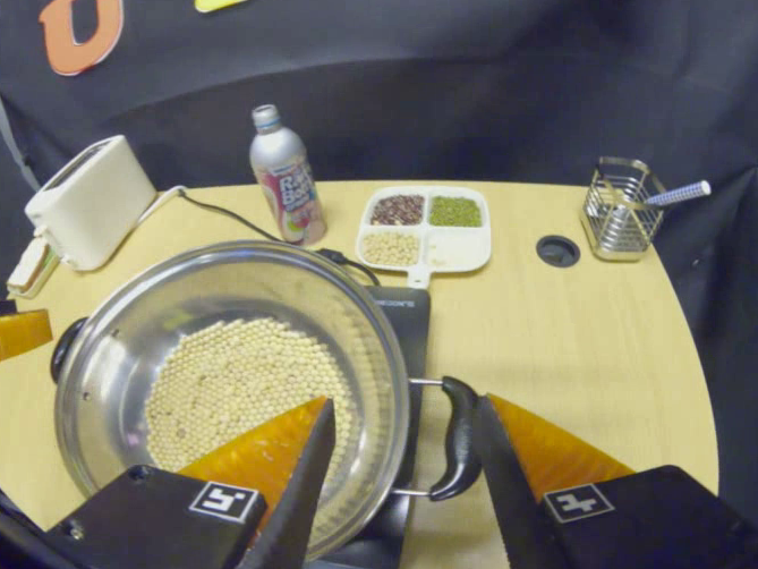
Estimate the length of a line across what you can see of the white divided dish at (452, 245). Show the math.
True span ~ 16.2 cm
Opposite edges: (357, 236), (490, 236)
Apparent span = 490 - 357 = 133 px
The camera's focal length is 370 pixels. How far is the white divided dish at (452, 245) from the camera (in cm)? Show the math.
Distance from the camera = focal length * true span / apparent span = 370 * 16.2 / 133 = 45.1 cm
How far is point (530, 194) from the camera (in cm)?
48.6
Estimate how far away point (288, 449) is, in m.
0.10
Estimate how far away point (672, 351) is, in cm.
28.2
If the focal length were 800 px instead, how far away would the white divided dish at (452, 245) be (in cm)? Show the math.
Distance from the camera = focal length * true span / apparent span = 800 * 16.2 / 133 = 97.4 cm
